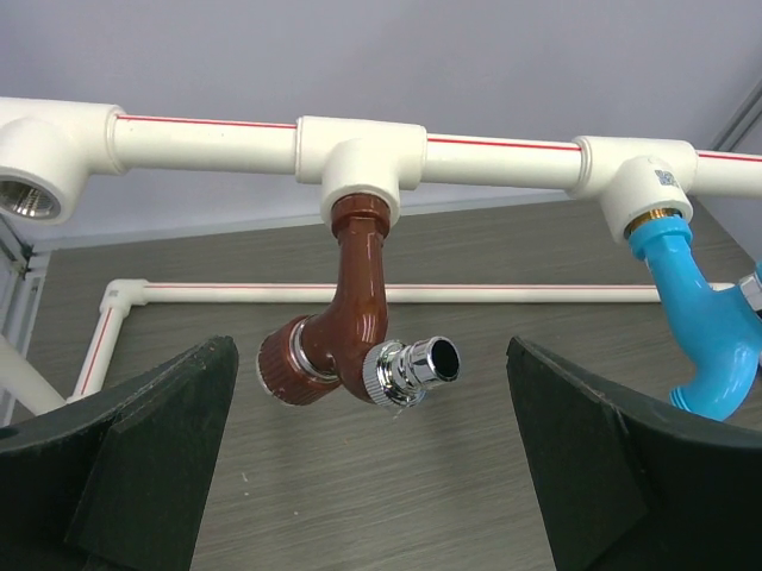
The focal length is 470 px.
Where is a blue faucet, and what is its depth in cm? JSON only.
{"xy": [716, 326], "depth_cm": 19.3}
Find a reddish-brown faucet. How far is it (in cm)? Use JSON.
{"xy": [316, 353], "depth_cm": 18.7}
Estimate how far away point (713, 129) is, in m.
0.843
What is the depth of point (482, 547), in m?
0.475
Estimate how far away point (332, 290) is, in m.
0.634
